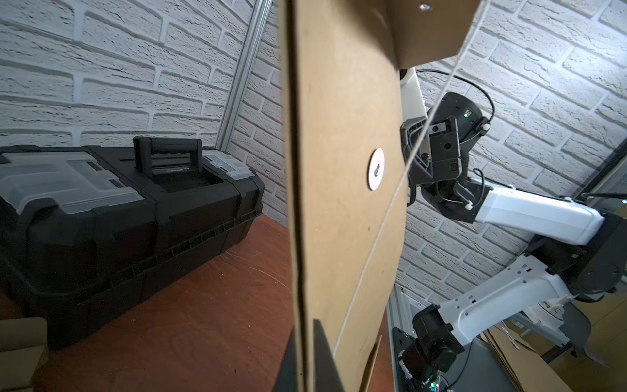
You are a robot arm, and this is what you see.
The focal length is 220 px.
Question: Compare point 270,292 with point 484,269: which one is closer to the camera?
(A) point 484,269
(B) point 270,292
Answer: (B) point 270,292

Question: Where along the depth axis is point 202,253, counting from the camera?
(A) 184 centimeters
(B) 377 centimeters
(C) 44 centimeters
(D) 90 centimeters
Answer: (C) 44 centimeters

Question: In this picture, how far from the camera is point 212,253?
(A) 49 centimeters
(B) 201 centimeters
(C) 99 centimeters
(D) 407 centimeters
Answer: (A) 49 centimeters

Question: How far off is point 324,344 from point 528,39?
(A) 170 centimeters
(B) 80 centimeters
Answer: (B) 80 centimeters

Question: Which object has the greater depth, point 125,223 or point 528,39?
(A) point 125,223
(B) point 528,39
Answer: (B) point 528,39

